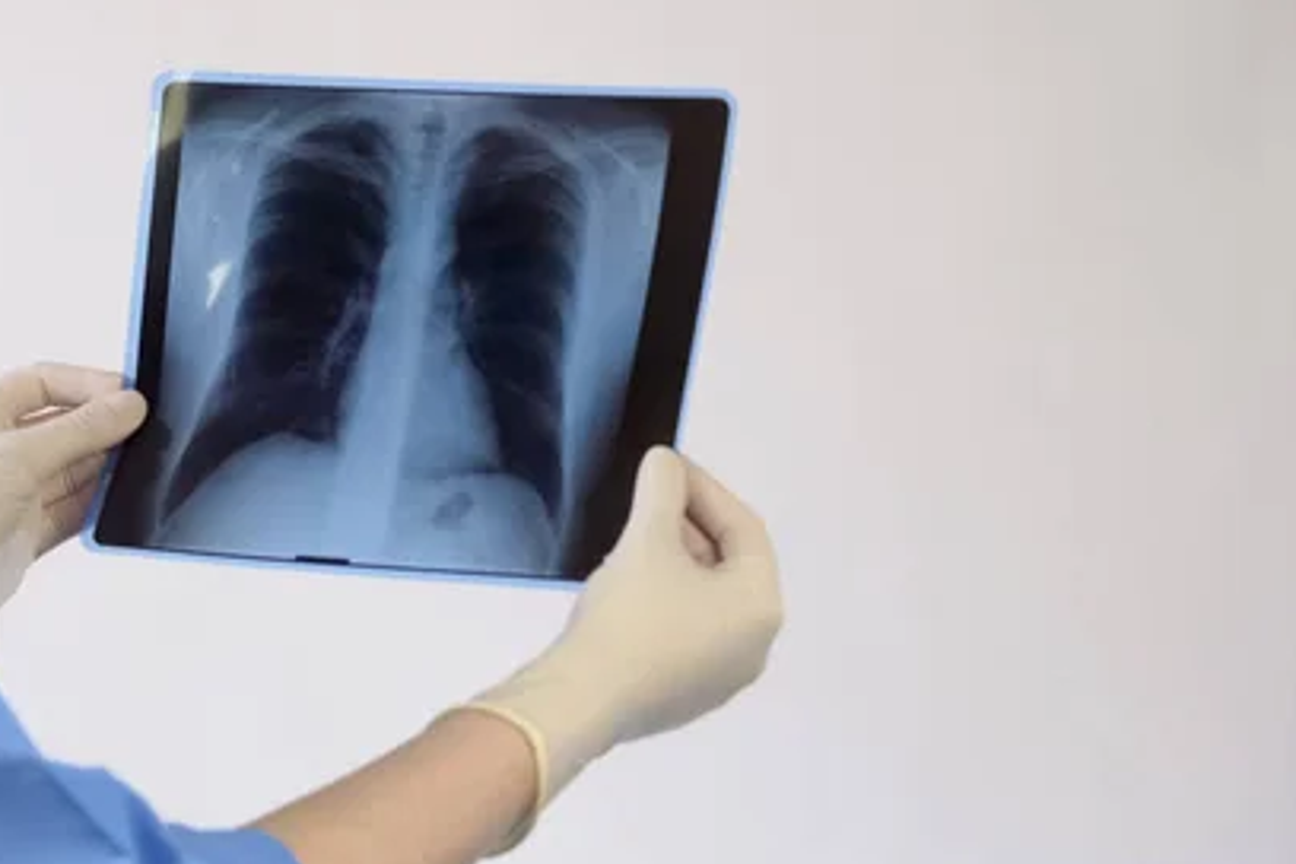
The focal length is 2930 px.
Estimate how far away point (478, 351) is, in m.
1.419
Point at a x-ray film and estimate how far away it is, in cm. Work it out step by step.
Pixel: (411, 319)
Opposite edges: (112, 471), (716, 211)
Apparent span = √((716 − 112)² + (471 − 211)²) = 658 px
Real span ≈ 31.9 cm
Distance from the camera = focal length × real span ÷ apparent span = 2930 × 31.9 ÷ 658 = 142.0 cm
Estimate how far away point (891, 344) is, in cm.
177.0
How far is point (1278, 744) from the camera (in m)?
1.724
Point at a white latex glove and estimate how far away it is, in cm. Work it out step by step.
Pixel: (652, 627)
Opposite edges: (513, 843), (744, 506)
Apparent span = √((744 − 513)² + (843 − 506)²) = 409 px
Real span ≈ 18.4 cm
Distance from the camera = focal length × real span ÷ apparent span = 2930 × 18.4 ÷ 409 = 131.8 cm
